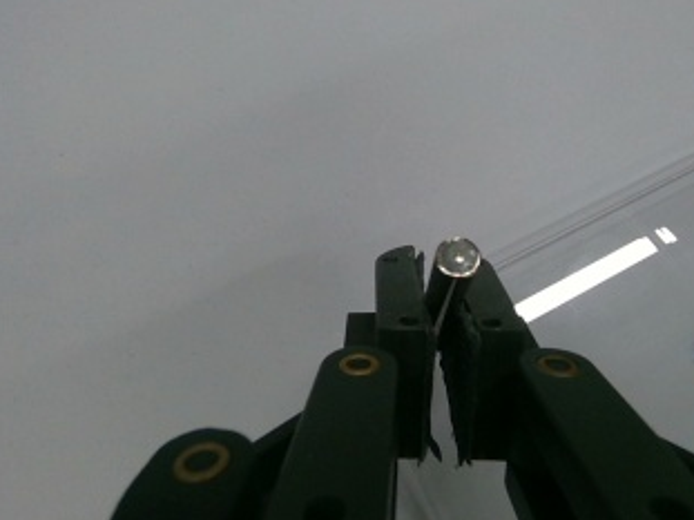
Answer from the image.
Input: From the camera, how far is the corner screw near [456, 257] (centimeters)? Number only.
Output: 8.6
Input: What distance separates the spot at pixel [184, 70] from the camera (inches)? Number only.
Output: 9.1
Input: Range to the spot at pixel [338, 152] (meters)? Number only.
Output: 0.209
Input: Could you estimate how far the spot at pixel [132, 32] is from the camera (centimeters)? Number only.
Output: 24.2
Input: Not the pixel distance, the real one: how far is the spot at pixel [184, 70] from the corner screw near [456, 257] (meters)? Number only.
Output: 0.195
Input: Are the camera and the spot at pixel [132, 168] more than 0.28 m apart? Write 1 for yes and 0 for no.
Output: 0
